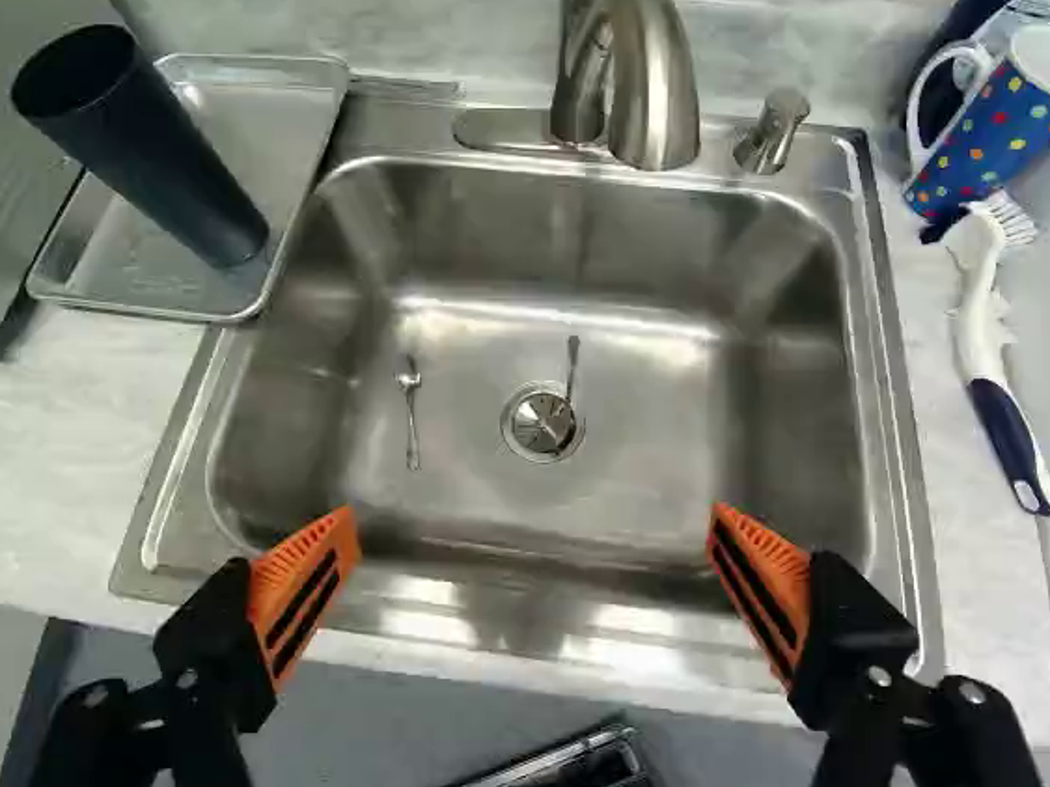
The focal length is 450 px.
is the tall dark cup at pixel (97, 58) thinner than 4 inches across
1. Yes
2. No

1.

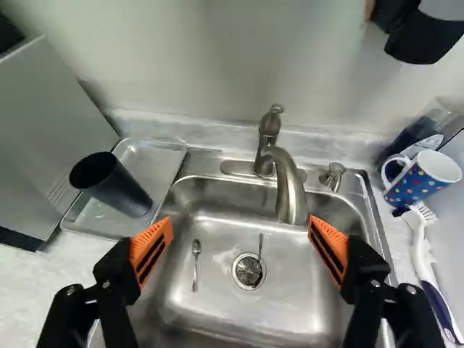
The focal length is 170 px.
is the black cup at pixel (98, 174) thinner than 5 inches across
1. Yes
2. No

1.

